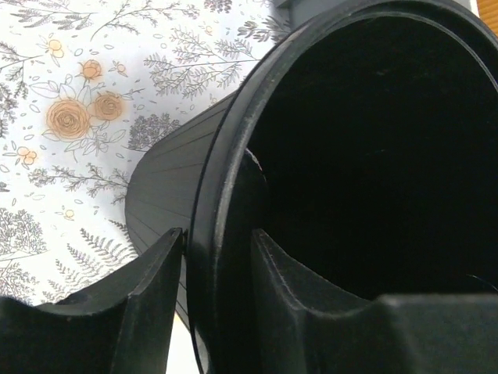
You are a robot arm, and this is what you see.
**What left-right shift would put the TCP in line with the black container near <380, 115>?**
12.1 cm to the right.

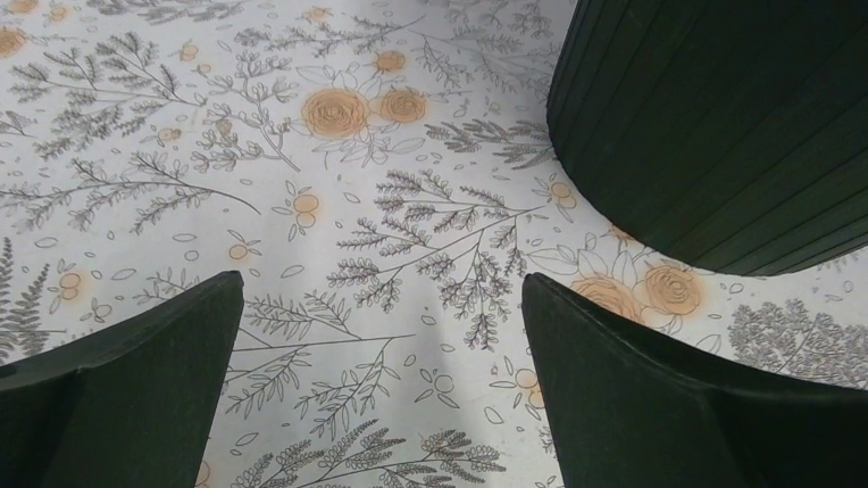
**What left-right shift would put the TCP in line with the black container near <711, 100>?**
12.1 cm to the right.

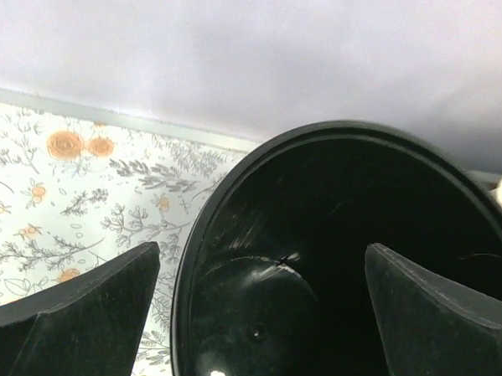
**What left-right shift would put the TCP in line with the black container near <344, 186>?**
6.3 cm to the right.

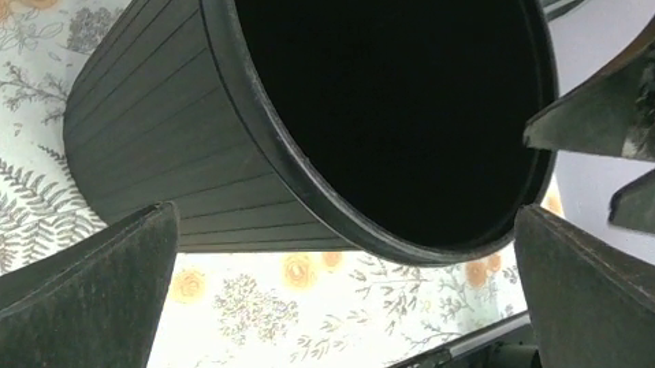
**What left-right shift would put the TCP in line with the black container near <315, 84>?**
3.2 cm to the left.

